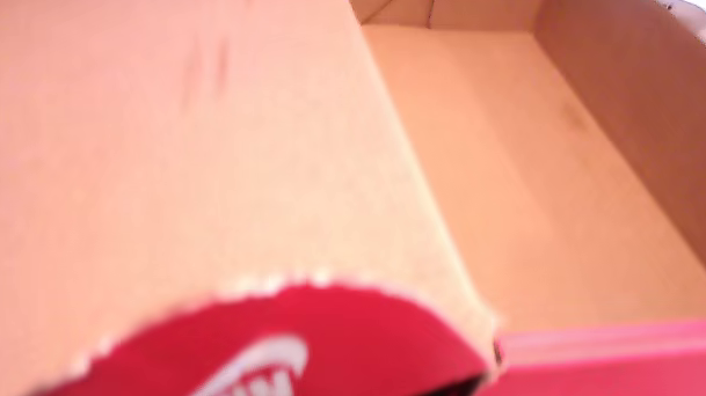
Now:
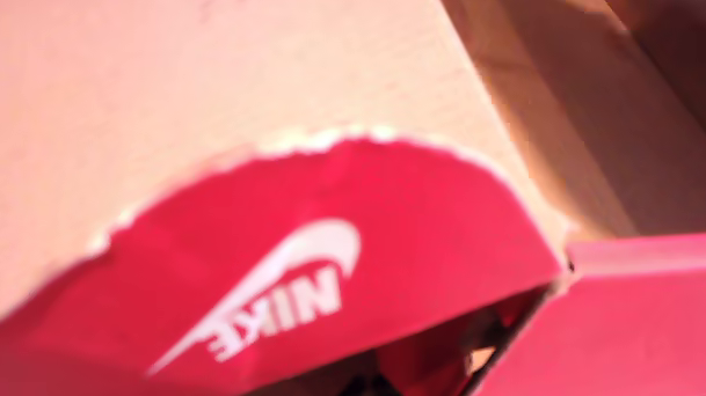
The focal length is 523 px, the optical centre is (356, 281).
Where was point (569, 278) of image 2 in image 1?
[497, 370]
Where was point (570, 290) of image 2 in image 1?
[500, 379]
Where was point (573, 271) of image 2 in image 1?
[500, 363]
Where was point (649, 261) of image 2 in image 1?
[571, 352]
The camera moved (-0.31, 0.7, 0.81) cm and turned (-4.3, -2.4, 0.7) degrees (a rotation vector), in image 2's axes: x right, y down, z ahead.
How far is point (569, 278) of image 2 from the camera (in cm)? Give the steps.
Same point in image 1: (497, 370)
Lens distortion: small
Corrected for the turn = (497, 370) rotated by (4.3, 2.4, -0.7) degrees = (520, 329)
Parallax in y = 329 - 278 = 51 px
Pixels from centre = 329 - 281 = 48 px
Depth = (focal length · move down - pixels from centre · move ahead) / parallax = (523 · 0.7 - 48 · 0.81) / 51 = (366.1 - 38.88) / 51 = 327.22 / 51 = 6.4 cm
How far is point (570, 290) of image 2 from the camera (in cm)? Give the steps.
Same point in image 1: (500, 379)
Lens distortion: small
Corrected for the turn = (500, 379) rotated by (4.3, 2.4, -0.7) degrees = (523, 338)
Parallax in y = 338 - 290 = 48 px
Pixels from centre = 338 - 281 = 57 px
Depth = (focal length · move down - pixels from centre · move ahead) / parallax = (523 · 0.7 - 57 · 0.81) / 48 = (366.1 - 46.17) / 48 = 319.93 / 48 = 6.7 cm
